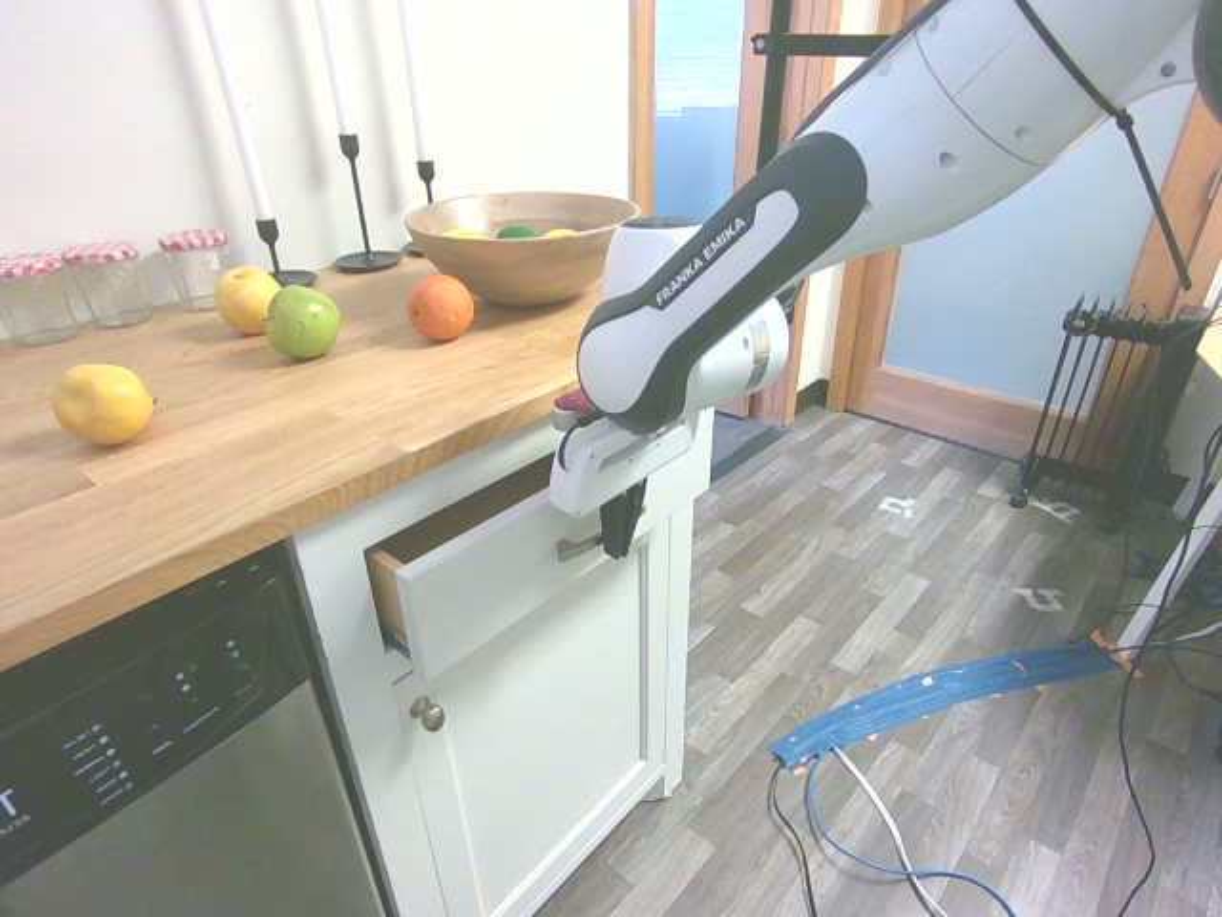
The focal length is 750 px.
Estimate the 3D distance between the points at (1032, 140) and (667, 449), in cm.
43.2
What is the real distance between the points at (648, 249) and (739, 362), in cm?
12.4
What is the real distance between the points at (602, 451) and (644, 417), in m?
0.139
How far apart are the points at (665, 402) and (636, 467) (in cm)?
21.3
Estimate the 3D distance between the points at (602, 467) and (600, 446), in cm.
2.8
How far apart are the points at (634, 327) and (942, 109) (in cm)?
21.9
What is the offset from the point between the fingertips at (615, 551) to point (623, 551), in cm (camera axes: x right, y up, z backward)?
0.8, 0.1, 1.1
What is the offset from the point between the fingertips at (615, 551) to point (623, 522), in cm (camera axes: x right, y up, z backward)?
0.8, 3.4, 3.7
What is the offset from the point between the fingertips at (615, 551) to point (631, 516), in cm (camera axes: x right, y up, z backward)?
1.6, 3.9, 2.8
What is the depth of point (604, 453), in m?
0.666
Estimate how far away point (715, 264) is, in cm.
46.5
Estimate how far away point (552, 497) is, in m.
0.675
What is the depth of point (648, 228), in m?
0.596
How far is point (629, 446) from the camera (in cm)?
70.1
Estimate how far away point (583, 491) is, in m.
0.663
